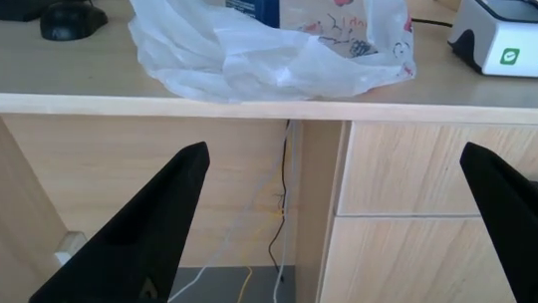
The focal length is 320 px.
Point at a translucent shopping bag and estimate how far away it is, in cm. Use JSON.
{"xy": [274, 40], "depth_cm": 20.0}
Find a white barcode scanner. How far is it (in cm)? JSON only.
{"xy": [511, 35], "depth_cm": 33.7}
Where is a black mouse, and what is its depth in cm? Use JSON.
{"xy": [68, 17], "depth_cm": 38.0}
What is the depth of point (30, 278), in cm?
89.2
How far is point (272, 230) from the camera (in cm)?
105.0
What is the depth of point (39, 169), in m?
0.876
